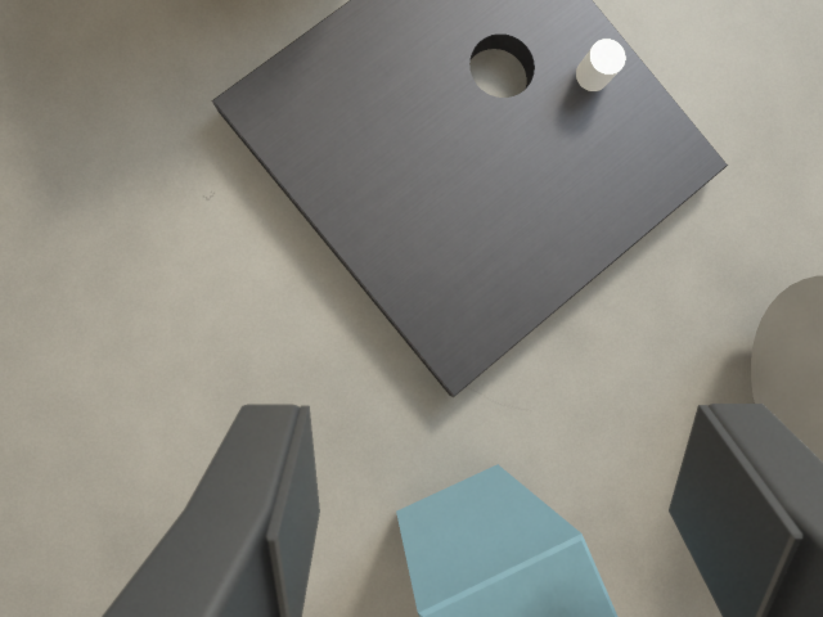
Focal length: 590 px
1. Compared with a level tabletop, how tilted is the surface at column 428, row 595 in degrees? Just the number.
90
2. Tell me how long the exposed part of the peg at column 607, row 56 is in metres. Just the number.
0.012
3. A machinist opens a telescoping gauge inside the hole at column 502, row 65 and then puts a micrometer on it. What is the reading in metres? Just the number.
0.022
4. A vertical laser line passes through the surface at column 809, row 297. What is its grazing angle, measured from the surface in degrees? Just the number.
0
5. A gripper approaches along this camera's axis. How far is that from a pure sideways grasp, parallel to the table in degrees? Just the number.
84
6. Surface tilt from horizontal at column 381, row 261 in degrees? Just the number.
0
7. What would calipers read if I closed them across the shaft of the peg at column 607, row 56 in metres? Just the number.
0.011
